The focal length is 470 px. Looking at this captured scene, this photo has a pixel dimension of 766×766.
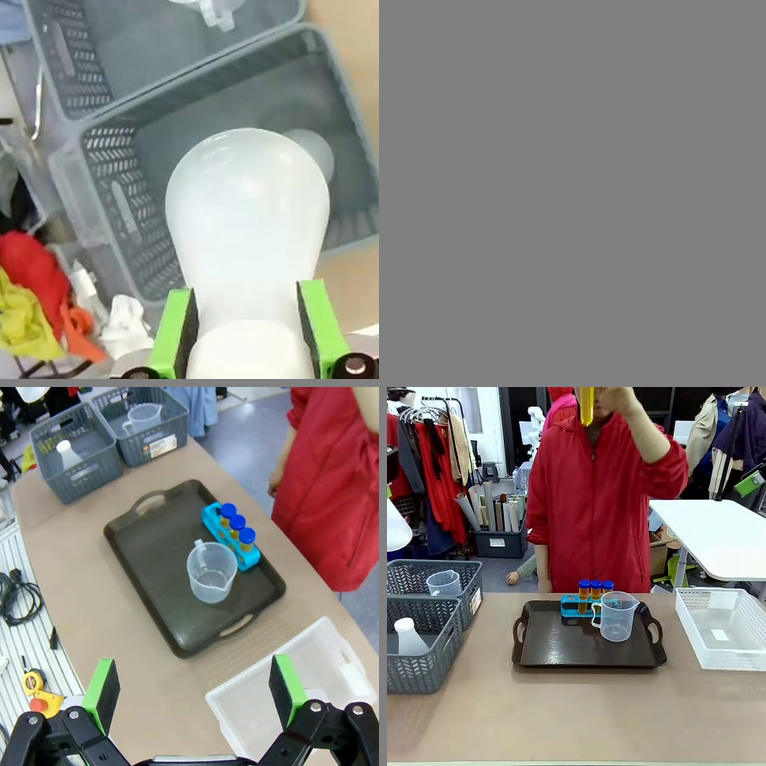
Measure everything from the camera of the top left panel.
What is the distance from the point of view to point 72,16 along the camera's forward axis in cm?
61.8

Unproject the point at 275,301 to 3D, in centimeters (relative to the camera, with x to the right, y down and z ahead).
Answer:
(2.6, 3.4, 13.9)

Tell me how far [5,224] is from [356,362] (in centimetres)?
177.2

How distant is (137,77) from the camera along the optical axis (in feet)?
2.07

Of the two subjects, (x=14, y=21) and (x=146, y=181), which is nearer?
(x=146, y=181)

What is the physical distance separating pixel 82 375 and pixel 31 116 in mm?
1086

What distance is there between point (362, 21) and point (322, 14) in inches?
1.99

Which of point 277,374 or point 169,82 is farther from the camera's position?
point 169,82

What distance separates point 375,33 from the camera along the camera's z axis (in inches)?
20.46

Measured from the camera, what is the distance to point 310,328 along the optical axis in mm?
122

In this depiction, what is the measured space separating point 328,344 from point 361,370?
0.050 feet

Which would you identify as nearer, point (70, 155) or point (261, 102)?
point (261, 102)

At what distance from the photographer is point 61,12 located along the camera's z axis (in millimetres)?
594

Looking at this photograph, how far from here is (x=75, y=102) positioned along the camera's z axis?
0.56 meters

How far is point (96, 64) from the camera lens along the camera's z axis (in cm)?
64.1

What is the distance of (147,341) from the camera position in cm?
170.6

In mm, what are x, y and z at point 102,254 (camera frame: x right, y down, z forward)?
(-324, 242, 1730)

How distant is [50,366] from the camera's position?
1.76 meters

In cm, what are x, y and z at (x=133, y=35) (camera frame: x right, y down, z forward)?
(-7.8, -21.0, 62.4)

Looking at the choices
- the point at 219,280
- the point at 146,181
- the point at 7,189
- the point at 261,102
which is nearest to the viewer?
the point at 219,280

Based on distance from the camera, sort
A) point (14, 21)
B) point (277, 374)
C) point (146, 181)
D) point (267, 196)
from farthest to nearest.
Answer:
1. point (14, 21)
2. point (146, 181)
3. point (267, 196)
4. point (277, 374)

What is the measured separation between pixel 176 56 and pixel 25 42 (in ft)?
4.54

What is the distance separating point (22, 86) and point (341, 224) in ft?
5.20
